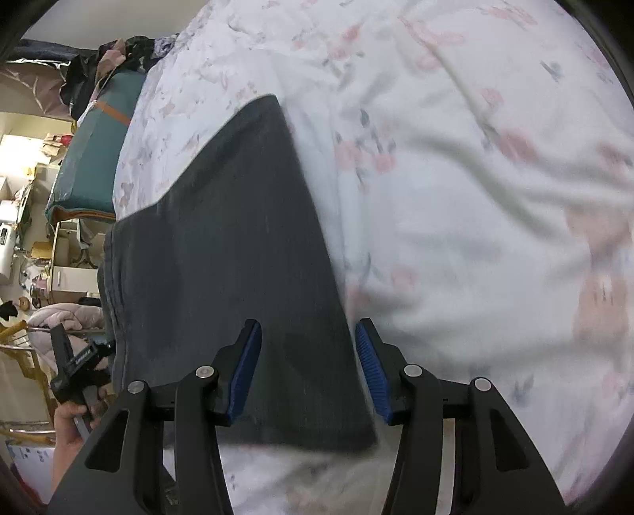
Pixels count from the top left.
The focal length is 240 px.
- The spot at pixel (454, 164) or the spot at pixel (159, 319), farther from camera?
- the spot at pixel (159, 319)
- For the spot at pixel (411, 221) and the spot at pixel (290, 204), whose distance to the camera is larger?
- the spot at pixel (290, 204)
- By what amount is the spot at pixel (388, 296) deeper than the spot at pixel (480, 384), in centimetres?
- approx. 5.4 cm
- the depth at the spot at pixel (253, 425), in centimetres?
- approx. 13.9 cm
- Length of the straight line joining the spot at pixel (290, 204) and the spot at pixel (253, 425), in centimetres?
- approx. 15.2 cm
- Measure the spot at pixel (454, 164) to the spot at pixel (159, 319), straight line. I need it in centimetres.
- approx. 25.4 cm
